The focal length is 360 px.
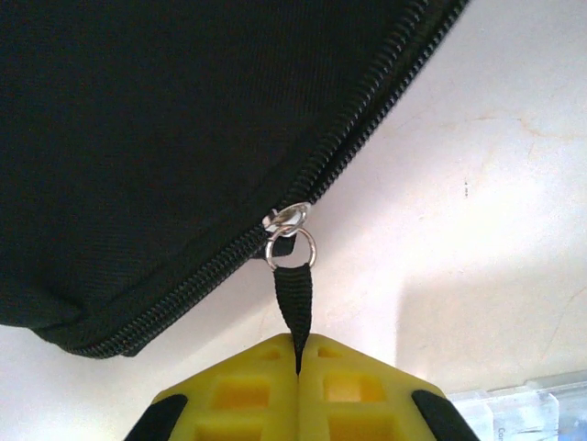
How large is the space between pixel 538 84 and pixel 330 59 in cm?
9.5

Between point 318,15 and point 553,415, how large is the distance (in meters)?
0.243

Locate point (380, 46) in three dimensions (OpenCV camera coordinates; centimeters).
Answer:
(3.7, -7.3, 15.3)

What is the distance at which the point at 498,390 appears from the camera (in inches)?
7.76

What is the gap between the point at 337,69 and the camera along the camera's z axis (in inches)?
6.25

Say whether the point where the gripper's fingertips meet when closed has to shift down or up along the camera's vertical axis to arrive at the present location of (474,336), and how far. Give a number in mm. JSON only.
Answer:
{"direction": "down", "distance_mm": 28}

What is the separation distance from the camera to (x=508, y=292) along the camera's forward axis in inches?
7.26

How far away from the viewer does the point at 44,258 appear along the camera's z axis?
16.4 cm

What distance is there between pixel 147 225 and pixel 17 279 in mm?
63

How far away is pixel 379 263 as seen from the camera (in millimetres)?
177

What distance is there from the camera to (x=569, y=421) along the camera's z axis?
200 mm

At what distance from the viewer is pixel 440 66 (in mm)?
157

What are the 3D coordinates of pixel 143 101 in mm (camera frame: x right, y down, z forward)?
(-67, -52, 159)

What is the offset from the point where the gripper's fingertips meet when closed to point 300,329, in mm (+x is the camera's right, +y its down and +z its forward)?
(0, -4, 7)

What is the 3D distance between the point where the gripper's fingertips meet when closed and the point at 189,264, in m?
0.082

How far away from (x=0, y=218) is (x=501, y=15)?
23.9cm

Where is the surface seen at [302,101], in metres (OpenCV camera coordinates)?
(0.004, -0.052, 0.162)

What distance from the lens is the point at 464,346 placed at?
190 millimetres

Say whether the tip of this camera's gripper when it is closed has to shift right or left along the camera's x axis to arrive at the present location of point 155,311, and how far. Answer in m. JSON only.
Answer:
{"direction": "left", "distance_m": 0.062}

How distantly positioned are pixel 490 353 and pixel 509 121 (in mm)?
120

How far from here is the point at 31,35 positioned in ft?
0.490

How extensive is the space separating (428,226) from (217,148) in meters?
0.106
